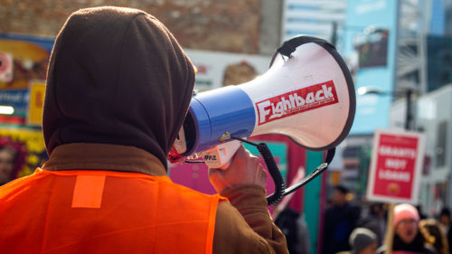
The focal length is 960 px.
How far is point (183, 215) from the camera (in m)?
1.81
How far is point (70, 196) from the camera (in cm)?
182.2
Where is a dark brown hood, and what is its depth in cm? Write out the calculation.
Pixel: (117, 81)
Opposite edges: (48, 78), (193, 87)
Span in the image = sqrt((193 - 48)^2 + (87 - 78)^2) = 145 px
True span: about 27.6 cm
Depth = focal length * true span / span in the image = 960 * 27.6 / 145 = 182.7 cm
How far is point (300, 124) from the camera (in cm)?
227.8
